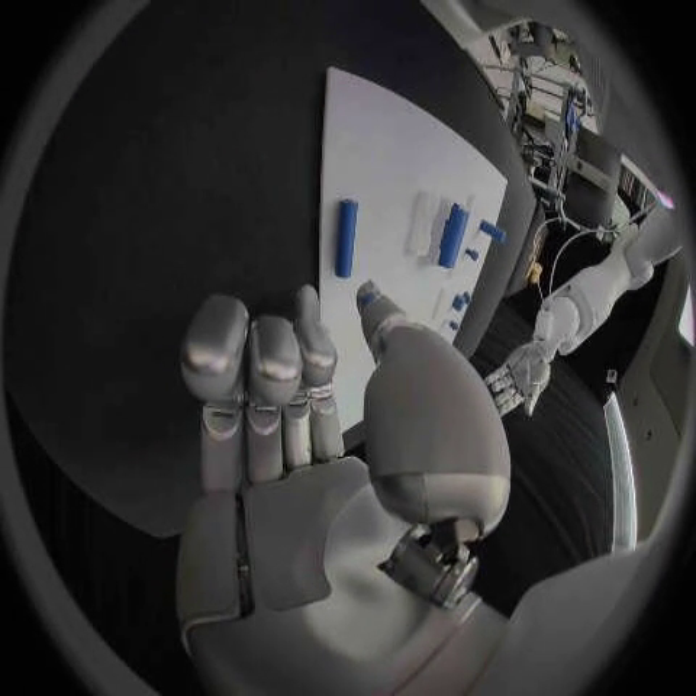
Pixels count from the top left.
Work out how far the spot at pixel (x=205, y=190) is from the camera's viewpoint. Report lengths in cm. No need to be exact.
9 cm
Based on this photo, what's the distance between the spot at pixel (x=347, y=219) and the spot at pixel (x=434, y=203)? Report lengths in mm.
116 mm
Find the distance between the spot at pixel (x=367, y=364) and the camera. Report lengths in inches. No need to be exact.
11 in
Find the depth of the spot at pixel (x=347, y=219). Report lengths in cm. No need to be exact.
13 cm
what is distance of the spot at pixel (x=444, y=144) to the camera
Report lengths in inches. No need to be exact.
6 in
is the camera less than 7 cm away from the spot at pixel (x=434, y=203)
no
